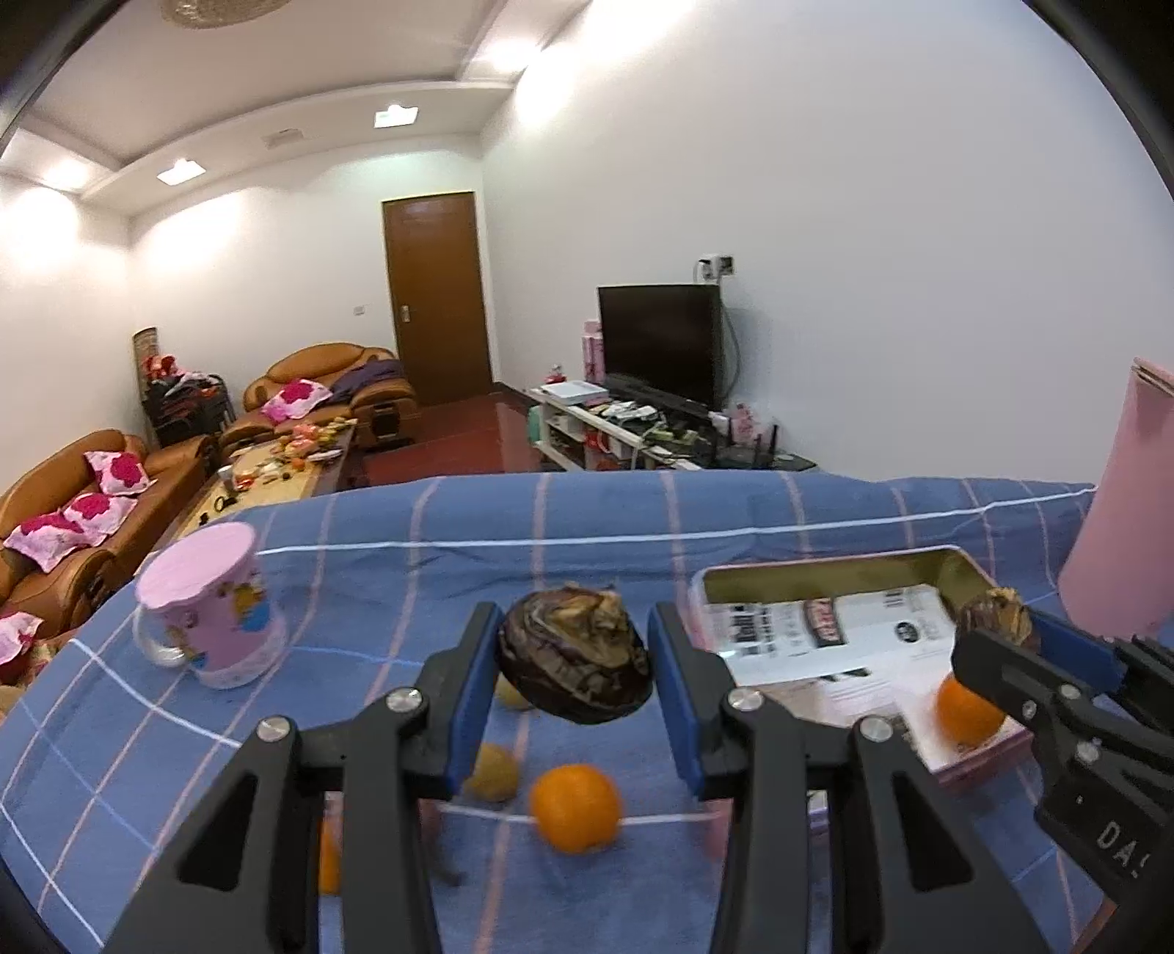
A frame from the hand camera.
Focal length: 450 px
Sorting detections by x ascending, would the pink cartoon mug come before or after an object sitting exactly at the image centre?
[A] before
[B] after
A
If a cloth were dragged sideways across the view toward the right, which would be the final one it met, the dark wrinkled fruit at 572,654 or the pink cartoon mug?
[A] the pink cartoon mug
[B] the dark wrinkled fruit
B
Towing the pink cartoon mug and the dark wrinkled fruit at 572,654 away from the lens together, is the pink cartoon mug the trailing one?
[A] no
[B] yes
A
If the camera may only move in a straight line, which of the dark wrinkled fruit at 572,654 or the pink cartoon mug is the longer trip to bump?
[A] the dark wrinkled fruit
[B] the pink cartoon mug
B
